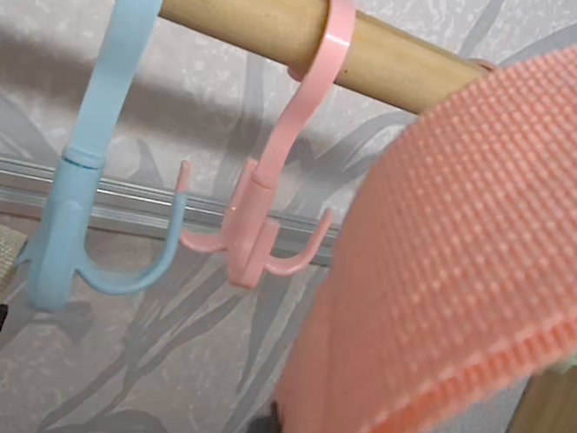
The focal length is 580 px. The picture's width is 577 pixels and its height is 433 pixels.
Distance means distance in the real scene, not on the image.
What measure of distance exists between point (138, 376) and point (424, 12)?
42.0 cm

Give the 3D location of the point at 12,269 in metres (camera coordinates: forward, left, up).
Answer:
(0.200, 0.092, -0.015)

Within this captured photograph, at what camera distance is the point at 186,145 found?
19.49 inches

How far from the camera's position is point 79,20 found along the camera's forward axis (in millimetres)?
412

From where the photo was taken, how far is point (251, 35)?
0.650ft

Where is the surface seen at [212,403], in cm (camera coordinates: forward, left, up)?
(63.6, 7.8, -17.2)

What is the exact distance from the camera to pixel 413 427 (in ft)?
0.248

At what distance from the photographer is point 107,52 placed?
0.186 metres

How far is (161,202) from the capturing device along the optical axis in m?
0.474

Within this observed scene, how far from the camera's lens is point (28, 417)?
542 mm

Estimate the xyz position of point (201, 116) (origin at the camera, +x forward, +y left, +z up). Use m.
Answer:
(0.489, 0.074, 0.082)

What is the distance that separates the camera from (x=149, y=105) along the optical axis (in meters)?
0.465

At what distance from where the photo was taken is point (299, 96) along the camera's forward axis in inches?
8.51
